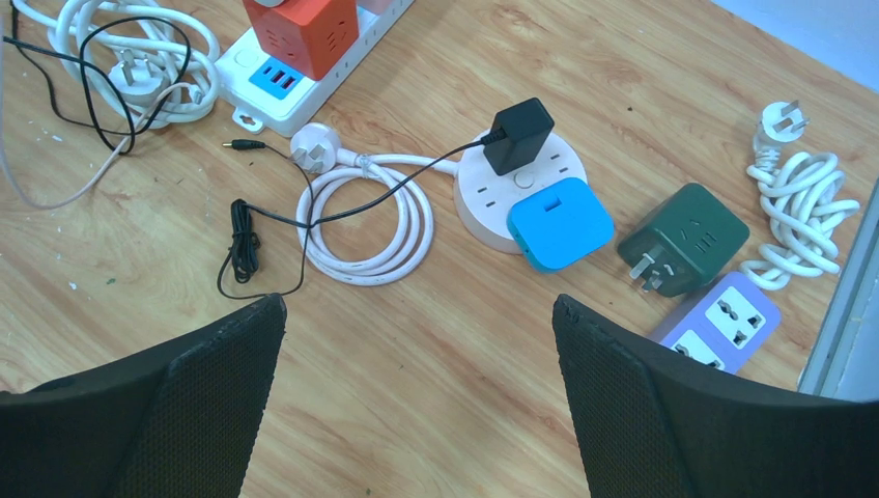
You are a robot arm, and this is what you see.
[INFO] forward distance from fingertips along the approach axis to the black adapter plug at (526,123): 173 mm
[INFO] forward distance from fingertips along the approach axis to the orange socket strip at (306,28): 224 mm
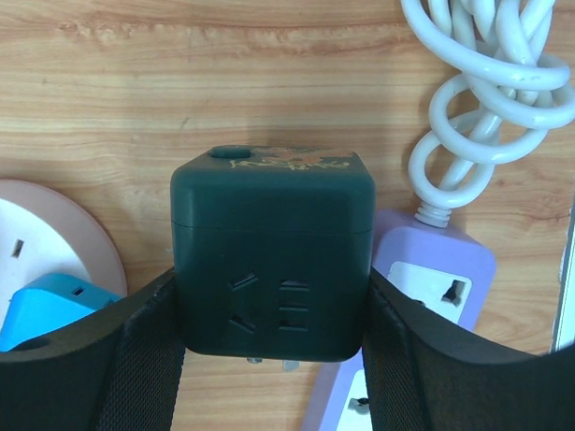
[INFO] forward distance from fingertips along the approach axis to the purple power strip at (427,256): 8 mm
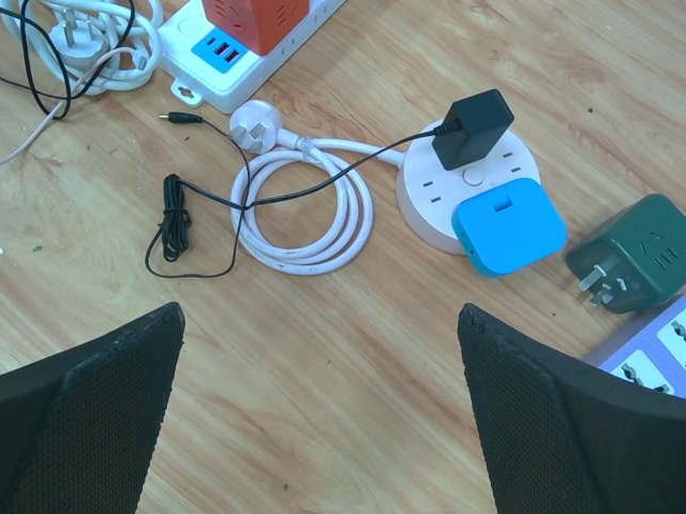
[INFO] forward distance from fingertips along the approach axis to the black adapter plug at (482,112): 172 mm
